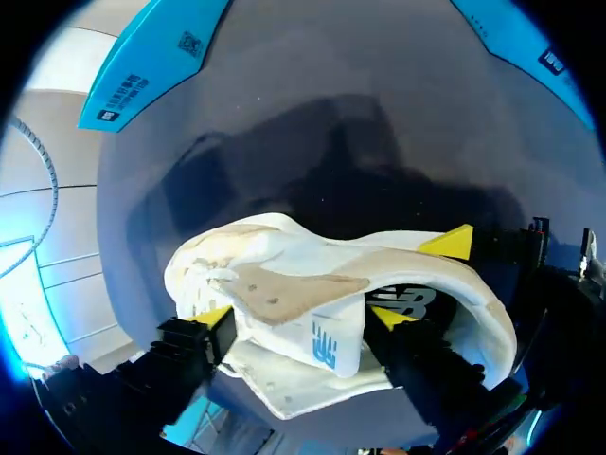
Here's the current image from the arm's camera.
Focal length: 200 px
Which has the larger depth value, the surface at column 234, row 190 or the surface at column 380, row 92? The surface at column 234, row 190.
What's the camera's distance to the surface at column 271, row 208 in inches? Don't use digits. Seven inches.
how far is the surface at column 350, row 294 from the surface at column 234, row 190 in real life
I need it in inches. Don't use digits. Seven inches.
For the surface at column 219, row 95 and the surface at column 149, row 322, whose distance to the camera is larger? The surface at column 149, row 322.
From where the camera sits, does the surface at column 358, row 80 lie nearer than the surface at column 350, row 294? No.
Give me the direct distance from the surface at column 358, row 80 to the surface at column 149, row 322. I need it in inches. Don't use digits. Twenty-two inches.
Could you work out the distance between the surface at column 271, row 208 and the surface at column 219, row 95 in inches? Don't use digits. Seven inches.
